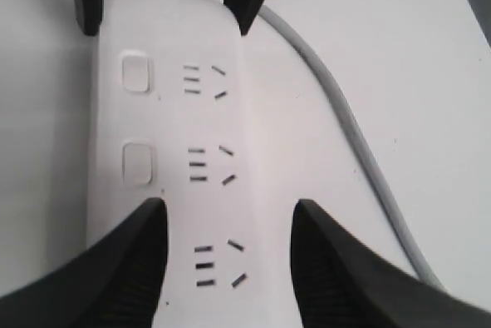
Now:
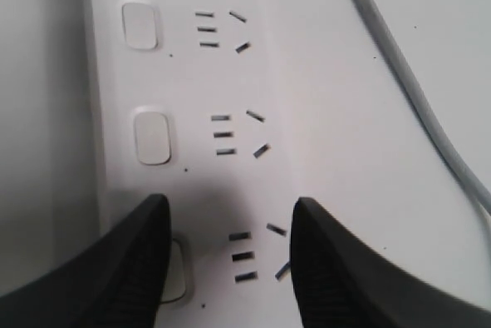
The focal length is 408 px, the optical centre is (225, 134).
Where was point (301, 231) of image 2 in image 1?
on the gripper
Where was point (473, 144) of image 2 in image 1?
hidden
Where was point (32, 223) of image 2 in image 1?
out of view
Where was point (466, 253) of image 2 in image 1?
out of view
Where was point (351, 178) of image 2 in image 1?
hidden
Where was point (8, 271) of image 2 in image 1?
out of view
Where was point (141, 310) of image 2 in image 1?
on the gripper
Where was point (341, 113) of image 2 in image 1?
hidden
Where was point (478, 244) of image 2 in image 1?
out of view
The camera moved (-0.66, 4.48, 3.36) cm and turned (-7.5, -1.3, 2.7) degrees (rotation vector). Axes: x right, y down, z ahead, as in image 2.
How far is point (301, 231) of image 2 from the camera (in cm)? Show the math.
Match in image 1: it moves with the camera, so can't triangulate
Depth by eye ≈ 10.6 cm
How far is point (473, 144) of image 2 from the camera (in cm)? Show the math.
Match in image 1: hidden, so can't triangulate
Depth by eye ≈ 21.3 cm
